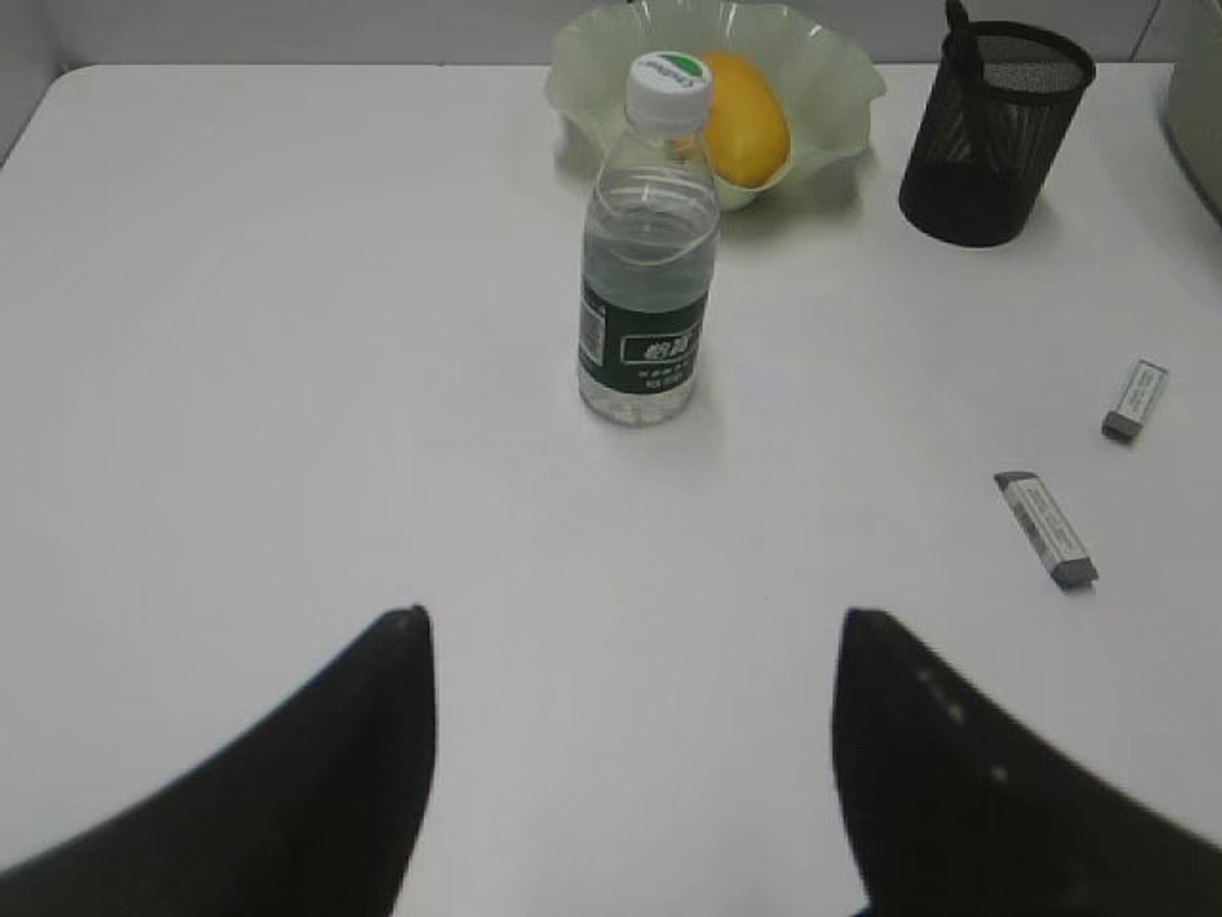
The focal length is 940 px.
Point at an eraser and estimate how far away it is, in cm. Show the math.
Pixel: (1054, 539)
Endpoints: (1015, 473), (1081, 585)
Size in the image = √((1081 - 1015)² + (585 - 473)²) = 130 px
True size ≈ 5.8 cm
Distance from the camera = focal length · true size / size in the image = 940 · 5.8 / 130 = 41.9 cm
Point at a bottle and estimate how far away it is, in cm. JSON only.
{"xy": [652, 218], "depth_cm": 37.7}
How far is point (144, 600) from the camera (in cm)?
38.4
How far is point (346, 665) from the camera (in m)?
0.100
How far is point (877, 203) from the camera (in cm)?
59.2
